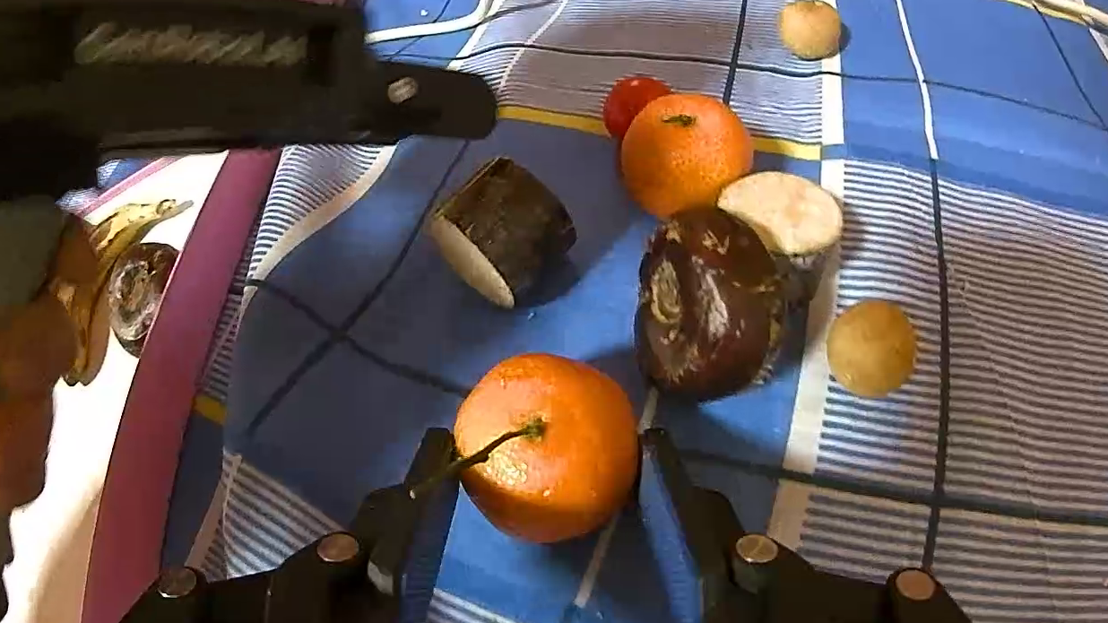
farthest of the orange fruit at (564, 477) and the small red fruit at (618, 100) = the small red fruit
gripper opening for the orange fruit at (564, 477) = 3.0 cm
spatial distance the small pale round fruit at (872, 340) to the small red fruit at (618, 100) = 11.1 cm
